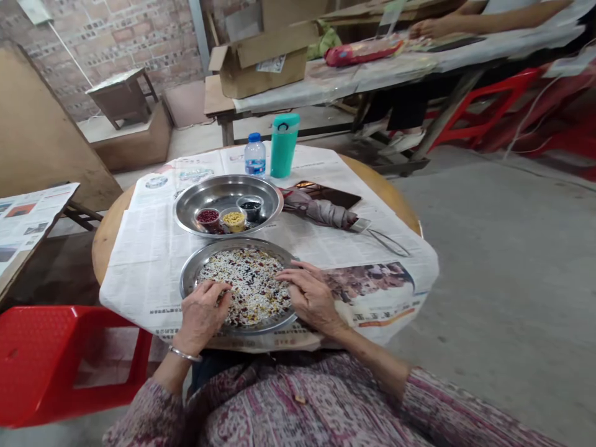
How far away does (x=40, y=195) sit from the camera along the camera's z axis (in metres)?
0.598

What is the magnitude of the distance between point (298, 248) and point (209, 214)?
0.760ft

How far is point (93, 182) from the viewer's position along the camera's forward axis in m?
0.989

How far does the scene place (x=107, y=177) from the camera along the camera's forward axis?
3.292ft

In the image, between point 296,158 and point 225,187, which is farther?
point 296,158

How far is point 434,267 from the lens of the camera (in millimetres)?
545

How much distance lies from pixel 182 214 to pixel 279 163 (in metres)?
0.347

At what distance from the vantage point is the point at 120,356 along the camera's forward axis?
59.2cm

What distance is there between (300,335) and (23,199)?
147.8 centimetres

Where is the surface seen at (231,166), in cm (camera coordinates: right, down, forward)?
(-21.9, -27.4, 70.3)

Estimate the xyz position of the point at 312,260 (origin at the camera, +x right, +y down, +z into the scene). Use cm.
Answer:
(2.8, 10.7, 48.5)

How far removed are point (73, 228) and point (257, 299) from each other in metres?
1.729

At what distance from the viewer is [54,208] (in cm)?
54.7

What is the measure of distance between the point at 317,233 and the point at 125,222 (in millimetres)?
556

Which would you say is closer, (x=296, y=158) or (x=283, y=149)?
(x=283, y=149)

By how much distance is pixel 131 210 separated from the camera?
51.2cm

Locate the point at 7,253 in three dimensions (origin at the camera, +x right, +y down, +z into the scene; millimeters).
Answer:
(-1034, 150, 365)

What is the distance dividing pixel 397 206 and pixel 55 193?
1386mm

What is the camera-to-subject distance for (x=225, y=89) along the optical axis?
0.930m

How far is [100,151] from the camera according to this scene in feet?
5.022

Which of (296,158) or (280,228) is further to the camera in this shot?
(296,158)
